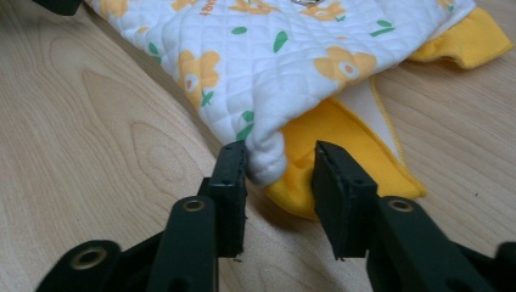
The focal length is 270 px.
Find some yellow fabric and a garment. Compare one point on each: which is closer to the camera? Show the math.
Yellow fabric: pixel (474, 41), depth ≈ 15.5 cm
Garment: pixel (268, 60), depth ≈ 9.9 cm
Depths: 9.9 < 15.5
Answer: garment
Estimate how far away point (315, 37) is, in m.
0.112
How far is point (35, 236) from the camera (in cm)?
11.2
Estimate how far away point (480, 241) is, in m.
0.110
